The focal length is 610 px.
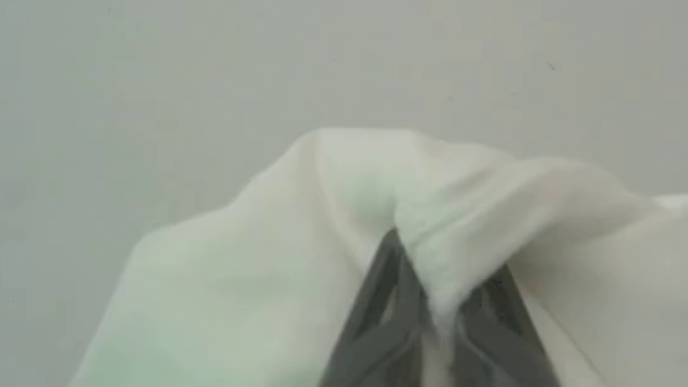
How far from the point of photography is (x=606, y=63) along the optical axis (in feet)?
1.31

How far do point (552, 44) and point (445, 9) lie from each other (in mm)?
80

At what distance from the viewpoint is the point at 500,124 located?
0.43 meters

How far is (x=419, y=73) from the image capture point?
0.43m

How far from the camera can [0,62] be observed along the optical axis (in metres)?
0.41

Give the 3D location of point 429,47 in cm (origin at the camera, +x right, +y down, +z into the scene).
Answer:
(5.9, -10.3, 42.4)

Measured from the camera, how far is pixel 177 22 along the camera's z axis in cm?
37.4

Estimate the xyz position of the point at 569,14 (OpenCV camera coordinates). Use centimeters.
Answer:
(15.6, -12.5, 40.0)

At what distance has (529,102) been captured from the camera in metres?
0.42

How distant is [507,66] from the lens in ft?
1.38

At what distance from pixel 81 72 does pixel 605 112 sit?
34.4 centimetres

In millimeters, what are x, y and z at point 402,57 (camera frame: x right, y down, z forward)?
(40, -94, 419)

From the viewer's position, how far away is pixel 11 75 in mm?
413

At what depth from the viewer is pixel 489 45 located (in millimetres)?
419
